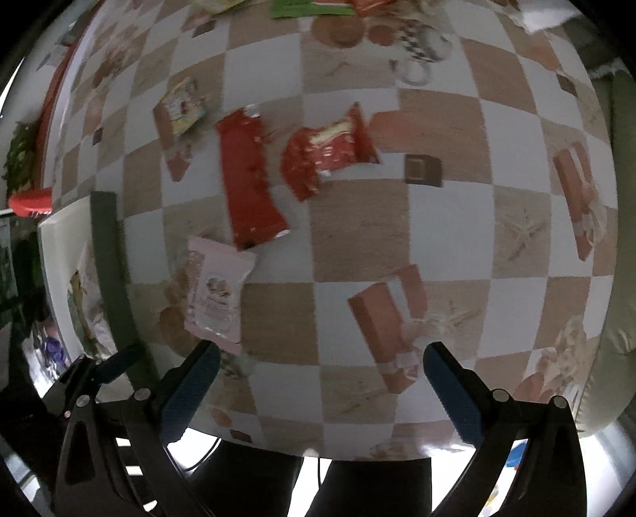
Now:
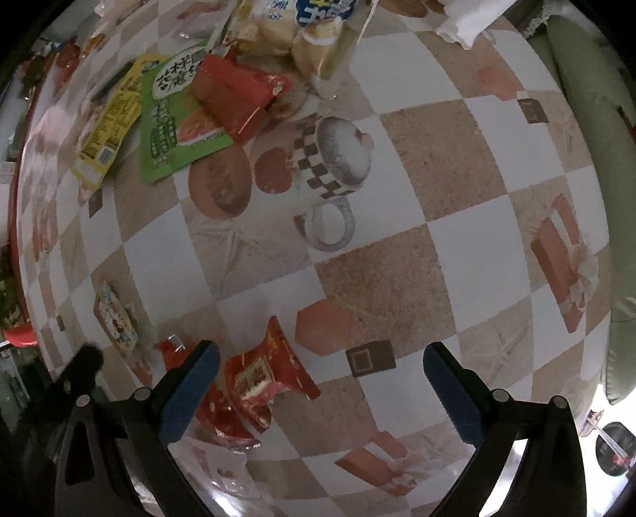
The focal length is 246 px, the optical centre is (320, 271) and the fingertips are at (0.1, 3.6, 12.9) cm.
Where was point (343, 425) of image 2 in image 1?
[376, 241]
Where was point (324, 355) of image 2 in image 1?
[384, 152]
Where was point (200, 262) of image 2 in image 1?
[303, 67]
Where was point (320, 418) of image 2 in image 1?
[356, 224]
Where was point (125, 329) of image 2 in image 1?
[192, 109]
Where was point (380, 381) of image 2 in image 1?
[426, 195]
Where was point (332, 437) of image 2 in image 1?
[359, 257]
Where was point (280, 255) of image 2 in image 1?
[373, 77]
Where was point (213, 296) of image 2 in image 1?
[303, 90]
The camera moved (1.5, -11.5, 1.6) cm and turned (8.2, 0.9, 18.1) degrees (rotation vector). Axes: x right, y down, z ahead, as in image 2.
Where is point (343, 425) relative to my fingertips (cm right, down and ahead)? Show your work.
Match in image 1: (376, 241)
Lens distortion: too large to triangulate
Estimated depth ≈ 14.7 cm
Right of the camera ≈ 1.6 cm
Down from the camera ≈ 10.7 cm
Offset = (right, down, depth) − fingertips = (1.6, 10.7, 14.7) − (0.1, 3.6, 12.9) = (1.5, 7.1, 1.8) cm
Is that point where the fingertips would close? no
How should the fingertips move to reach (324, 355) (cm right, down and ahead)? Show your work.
Match in image 1: (384, 152)
Lens distortion: too large to triangulate
Estimated depth ≈ 14.0 cm
Right of the camera = (x − centre x) × depth / focal length = (324 − 320) × 14.0 / 246 = 0.2 cm
Down from the camera = (y − centre y) × depth / focal length = (355 − 271) × 14.0 / 246 = 4.8 cm
Offset = (right, down, depth) − fingertips = (0.2, 4.8, 14.0) − (0.1, 3.6, 12.9) = (0.1, 1.2, 1.1) cm
Is that point where the fingertips would close? maybe
